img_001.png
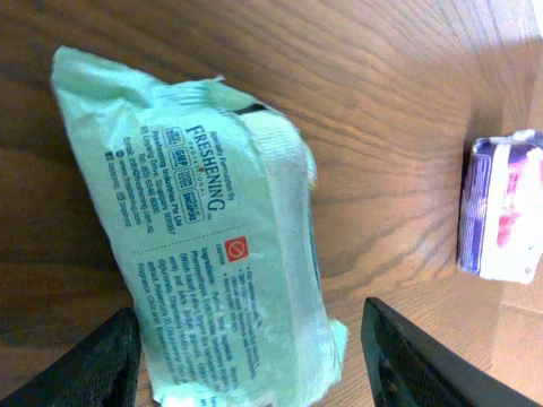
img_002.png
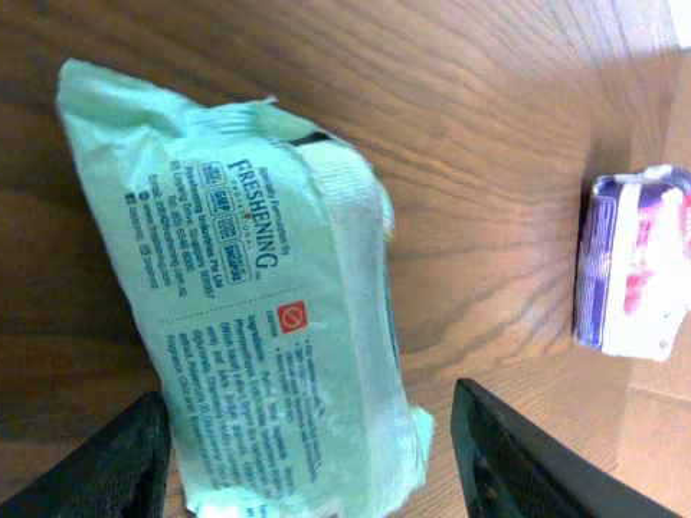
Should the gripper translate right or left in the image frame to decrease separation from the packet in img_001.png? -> right
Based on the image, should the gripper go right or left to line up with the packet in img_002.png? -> right
